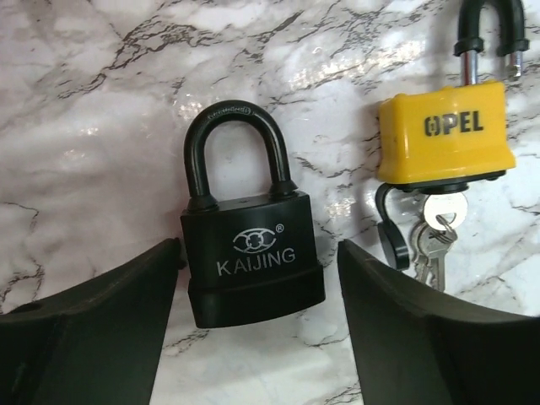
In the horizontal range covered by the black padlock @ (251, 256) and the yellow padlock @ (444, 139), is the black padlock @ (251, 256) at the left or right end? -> Left.
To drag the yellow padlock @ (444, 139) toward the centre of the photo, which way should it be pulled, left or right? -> Left.
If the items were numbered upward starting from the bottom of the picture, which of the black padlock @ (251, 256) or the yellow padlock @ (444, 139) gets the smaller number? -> The black padlock.
